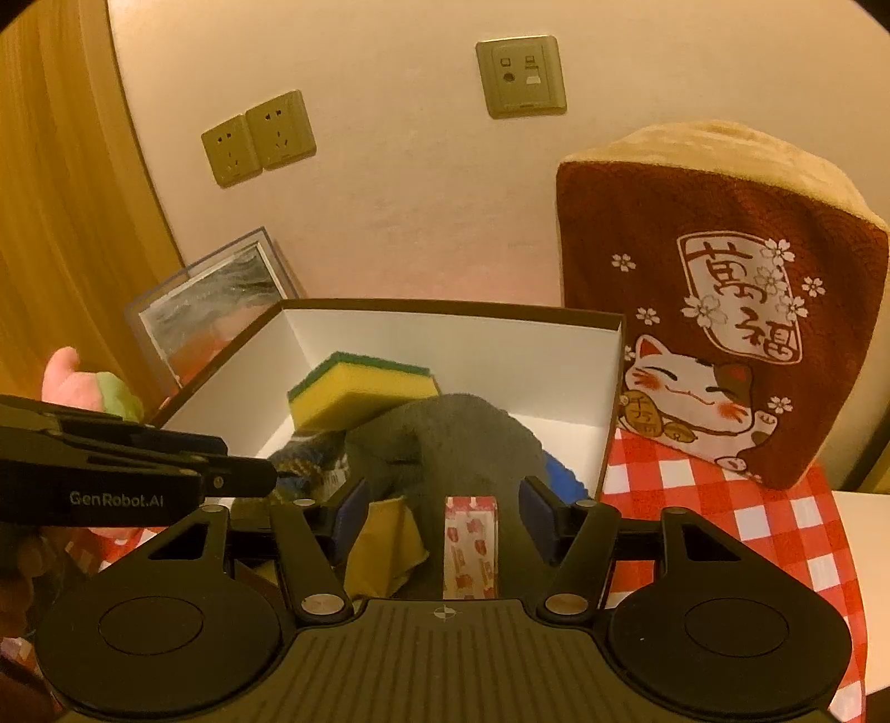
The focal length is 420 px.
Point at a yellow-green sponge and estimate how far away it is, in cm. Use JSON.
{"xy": [361, 394], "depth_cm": 29.4}
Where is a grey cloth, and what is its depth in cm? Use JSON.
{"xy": [455, 439], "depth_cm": 28.3}
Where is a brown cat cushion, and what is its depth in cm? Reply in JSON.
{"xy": [722, 312], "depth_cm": 21.5}
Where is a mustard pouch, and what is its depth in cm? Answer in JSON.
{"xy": [384, 539], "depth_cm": 24.6}
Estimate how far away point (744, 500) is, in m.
0.252
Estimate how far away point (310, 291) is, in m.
0.568
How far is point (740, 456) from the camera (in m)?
0.256
